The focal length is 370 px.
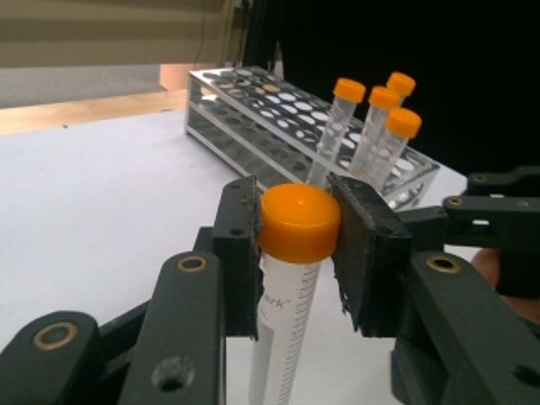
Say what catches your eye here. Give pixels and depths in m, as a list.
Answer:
- orange cap [299,221]: 0.079 m

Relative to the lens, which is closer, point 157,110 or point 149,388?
point 149,388

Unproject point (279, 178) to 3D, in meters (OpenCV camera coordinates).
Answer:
(0.008, -0.022, 0.337)

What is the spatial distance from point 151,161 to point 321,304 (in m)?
0.217

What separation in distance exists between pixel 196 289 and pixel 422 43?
1.170 metres

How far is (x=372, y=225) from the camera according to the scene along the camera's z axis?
3.10 inches

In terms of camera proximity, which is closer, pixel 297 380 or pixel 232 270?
pixel 232 270

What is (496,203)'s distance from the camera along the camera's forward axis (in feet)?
0.468

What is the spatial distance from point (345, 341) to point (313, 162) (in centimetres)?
14.0

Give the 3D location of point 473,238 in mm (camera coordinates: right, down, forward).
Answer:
(82, 15, 150)

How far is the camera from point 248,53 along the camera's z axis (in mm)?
1493

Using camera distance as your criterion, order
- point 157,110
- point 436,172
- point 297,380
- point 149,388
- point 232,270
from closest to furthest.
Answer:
point 149,388 → point 232,270 → point 297,380 → point 436,172 → point 157,110

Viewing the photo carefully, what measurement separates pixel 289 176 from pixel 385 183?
0.276 feet

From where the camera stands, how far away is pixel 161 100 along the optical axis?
20.76 inches

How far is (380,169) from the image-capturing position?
0.870 feet

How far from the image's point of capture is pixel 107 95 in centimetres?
198.9

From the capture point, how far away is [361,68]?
4.014ft

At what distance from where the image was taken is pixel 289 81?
4.985 feet
